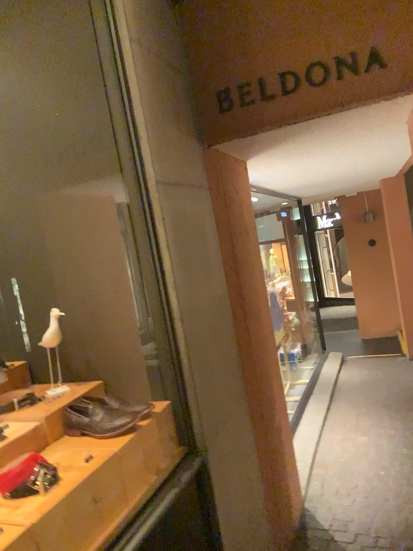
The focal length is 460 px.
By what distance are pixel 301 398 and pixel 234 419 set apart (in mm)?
2953

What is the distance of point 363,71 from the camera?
1846 mm

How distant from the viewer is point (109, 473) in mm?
1342

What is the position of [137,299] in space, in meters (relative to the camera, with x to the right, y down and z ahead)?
(-0.25, 0.11, 1.70)

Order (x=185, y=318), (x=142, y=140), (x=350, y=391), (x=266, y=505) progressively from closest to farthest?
(x=142, y=140)
(x=185, y=318)
(x=266, y=505)
(x=350, y=391)

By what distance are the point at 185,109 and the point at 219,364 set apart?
112cm

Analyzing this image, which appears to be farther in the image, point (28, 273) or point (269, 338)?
point (269, 338)

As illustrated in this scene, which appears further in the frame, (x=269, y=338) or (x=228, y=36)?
(x=269, y=338)

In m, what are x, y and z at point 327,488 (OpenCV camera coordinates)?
(0.79, 1.43, 2.99)

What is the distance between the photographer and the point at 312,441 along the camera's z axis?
3.77m

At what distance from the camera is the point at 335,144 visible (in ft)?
8.65

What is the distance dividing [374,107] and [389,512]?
88.5 inches

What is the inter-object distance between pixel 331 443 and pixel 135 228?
2.86 metres

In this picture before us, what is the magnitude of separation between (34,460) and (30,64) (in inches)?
55.7

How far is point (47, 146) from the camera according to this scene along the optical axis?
1.77 meters

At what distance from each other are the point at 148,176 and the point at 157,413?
835 millimetres

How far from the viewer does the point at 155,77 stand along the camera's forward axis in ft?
5.77

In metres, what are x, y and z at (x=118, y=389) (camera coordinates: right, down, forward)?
(-0.34, 0.47, 1.79)

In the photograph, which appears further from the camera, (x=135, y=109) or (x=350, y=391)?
(x=350, y=391)

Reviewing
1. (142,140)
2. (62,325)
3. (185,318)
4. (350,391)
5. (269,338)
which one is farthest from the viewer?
(350,391)

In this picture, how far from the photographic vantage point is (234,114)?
2029 mm

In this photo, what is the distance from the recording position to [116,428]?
1469 mm

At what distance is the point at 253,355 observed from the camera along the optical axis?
232 cm
